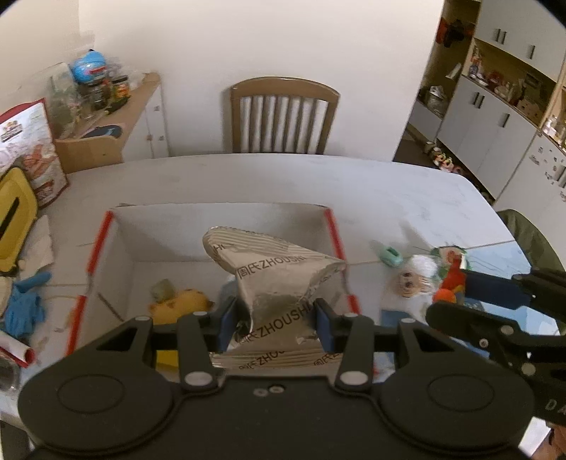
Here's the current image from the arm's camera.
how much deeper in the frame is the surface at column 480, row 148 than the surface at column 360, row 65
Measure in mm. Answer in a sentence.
I'd say 766 mm.

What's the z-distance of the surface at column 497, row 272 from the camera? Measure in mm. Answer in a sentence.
Its depth is about 429 mm.

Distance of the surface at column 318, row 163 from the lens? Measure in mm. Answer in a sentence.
It's 571 mm away.

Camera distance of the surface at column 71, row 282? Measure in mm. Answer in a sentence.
It's about 316 mm away.

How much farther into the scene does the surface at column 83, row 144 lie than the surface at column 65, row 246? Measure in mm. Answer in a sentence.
The surface at column 83, row 144 sits 97 mm further back.

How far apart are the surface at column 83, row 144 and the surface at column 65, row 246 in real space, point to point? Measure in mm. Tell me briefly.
Straight line: 259 mm.

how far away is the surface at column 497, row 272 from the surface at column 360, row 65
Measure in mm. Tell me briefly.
Somewhere around 1050 mm.

